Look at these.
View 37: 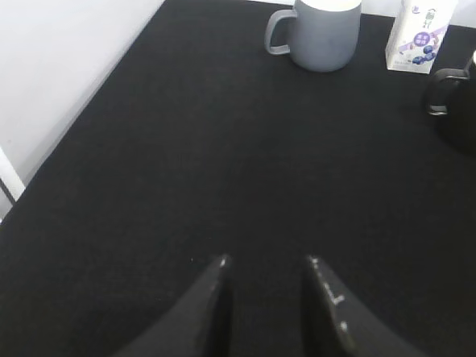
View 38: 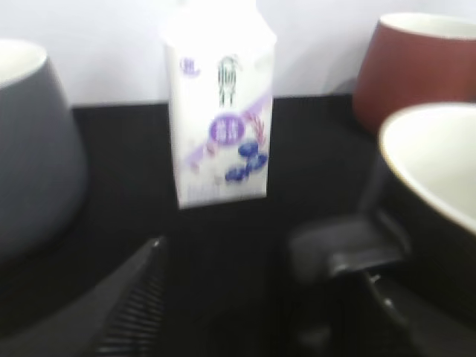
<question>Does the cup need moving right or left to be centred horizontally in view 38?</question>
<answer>Right</answer>
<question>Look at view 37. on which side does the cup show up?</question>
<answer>Right</answer>
